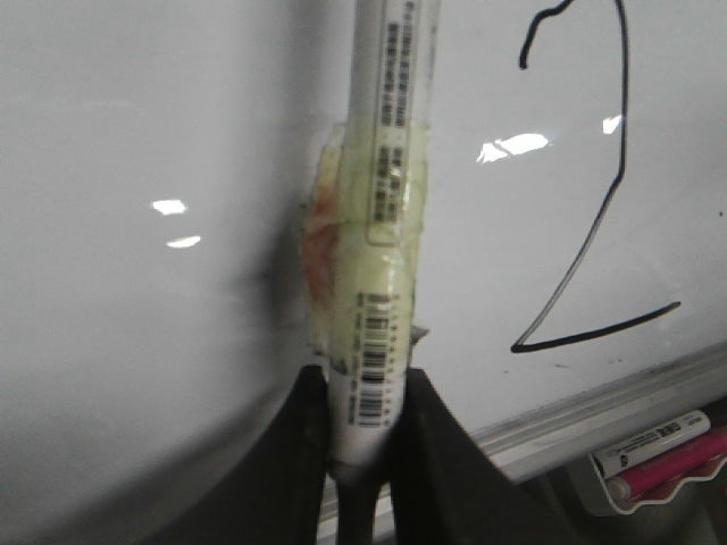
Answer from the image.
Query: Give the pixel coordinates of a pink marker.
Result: column 671, row 459
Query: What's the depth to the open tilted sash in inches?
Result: not found
